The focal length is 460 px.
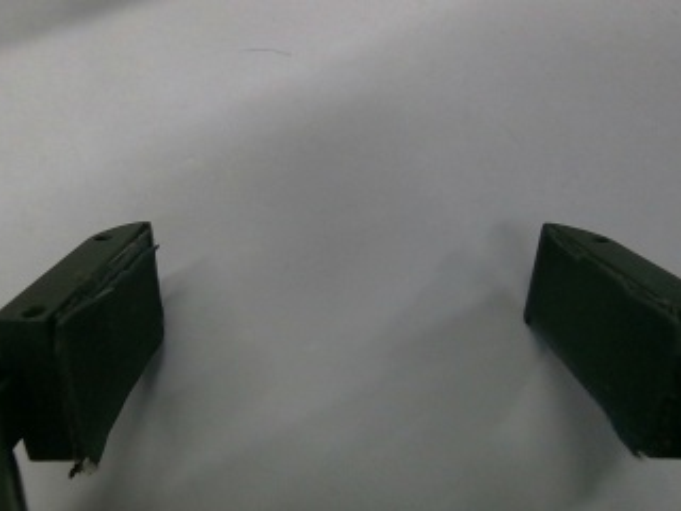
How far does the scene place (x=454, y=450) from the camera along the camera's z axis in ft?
0.321

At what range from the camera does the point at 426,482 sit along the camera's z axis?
0.095 m

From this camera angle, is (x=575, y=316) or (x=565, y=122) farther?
(x=565, y=122)

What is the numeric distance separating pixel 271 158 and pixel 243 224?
21 mm

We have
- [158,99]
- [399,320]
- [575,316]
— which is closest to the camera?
[575,316]

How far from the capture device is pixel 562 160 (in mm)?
130

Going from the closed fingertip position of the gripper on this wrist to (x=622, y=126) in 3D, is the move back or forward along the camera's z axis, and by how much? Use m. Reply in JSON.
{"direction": "forward", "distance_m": 0.025}

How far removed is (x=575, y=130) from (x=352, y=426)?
10.3 cm

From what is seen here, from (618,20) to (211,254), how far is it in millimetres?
151

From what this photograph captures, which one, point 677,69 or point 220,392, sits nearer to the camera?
point 220,392

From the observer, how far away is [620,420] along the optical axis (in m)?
0.075

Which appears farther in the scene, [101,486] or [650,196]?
[650,196]

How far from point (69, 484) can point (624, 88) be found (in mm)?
178

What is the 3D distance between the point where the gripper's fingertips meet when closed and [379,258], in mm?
7

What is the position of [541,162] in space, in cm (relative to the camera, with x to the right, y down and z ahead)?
(5.5, -2.5, 13.0)

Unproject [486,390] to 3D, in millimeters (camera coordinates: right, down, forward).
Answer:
(32, 30, 103)

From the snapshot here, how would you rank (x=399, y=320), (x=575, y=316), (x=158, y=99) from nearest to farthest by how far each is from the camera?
(x=575, y=316) < (x=399, y=320) < (x=158, y=99)

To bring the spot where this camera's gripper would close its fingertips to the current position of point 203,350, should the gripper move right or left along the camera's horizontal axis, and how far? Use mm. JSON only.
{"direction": "left", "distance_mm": 35}

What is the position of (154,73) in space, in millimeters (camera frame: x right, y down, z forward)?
(-56, -54, 134)

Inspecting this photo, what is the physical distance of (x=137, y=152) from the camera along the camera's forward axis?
4.83 inches

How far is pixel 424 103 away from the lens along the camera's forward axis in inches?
5.34

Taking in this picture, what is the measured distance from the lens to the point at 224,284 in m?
0.109

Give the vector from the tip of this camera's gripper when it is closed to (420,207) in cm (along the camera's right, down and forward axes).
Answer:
(1.7, -1.4, 0.9)

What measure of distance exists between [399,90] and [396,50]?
0.64 inches

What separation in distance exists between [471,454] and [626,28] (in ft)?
0.472

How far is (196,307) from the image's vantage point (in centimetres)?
10.6

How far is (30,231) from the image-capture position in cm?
11.1
